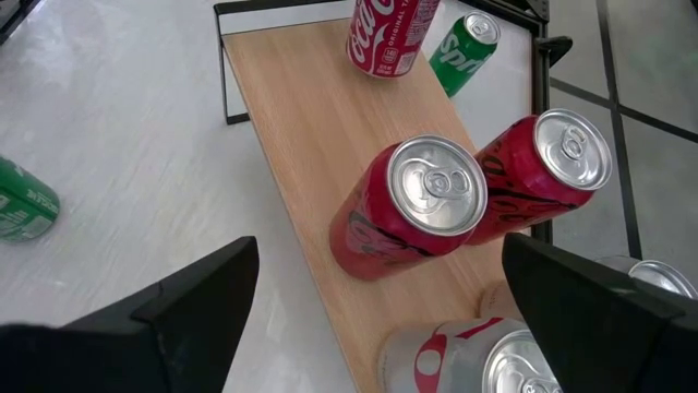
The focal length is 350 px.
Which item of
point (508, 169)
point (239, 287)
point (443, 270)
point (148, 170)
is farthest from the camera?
point (148, 170)

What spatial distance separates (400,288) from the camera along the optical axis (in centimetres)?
28.4

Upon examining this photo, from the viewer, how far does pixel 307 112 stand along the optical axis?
32.1 cm

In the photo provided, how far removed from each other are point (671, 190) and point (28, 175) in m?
2.472

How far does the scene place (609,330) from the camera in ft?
0.225

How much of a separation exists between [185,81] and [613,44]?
103.23 inches

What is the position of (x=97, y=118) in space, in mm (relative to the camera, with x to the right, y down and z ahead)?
(-294, -93, 417)

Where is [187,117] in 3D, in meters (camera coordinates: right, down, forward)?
(-0.200, -0.100, 0.446)

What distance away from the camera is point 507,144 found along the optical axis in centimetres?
22.1

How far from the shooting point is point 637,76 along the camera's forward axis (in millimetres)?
2080

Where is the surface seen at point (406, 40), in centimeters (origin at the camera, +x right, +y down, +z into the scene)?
(5.2, -13.3, 30.2)

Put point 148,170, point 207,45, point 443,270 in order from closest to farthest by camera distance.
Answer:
1. point 443,270
2. point 148,170
3. point 207,45

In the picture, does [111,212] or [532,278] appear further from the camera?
[111,212]

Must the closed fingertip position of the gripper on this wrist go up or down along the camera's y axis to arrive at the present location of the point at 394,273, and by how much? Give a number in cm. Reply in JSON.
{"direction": "down", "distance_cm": 3.1}

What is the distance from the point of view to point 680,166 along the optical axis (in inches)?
74.48

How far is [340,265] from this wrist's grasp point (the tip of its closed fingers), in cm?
16.9

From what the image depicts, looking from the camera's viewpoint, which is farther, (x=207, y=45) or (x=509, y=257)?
(x=207, y=45)

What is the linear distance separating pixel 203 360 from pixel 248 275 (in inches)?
1.03

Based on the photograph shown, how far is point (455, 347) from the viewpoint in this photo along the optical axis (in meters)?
0.193

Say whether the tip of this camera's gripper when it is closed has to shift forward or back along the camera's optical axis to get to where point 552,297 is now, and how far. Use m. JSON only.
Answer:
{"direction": "back", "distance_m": 0.025}

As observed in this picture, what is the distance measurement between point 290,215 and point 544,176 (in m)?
0.180

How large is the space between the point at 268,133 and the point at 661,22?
323.9 cm

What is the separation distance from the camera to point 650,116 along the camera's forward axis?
1982 mm

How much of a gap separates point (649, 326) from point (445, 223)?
0.109 m

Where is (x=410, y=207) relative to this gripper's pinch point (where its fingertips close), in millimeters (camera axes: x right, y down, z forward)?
(20, -13, 58)

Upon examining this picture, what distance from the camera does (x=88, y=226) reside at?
37.4 centimetres

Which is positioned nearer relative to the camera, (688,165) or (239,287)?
(239,287)
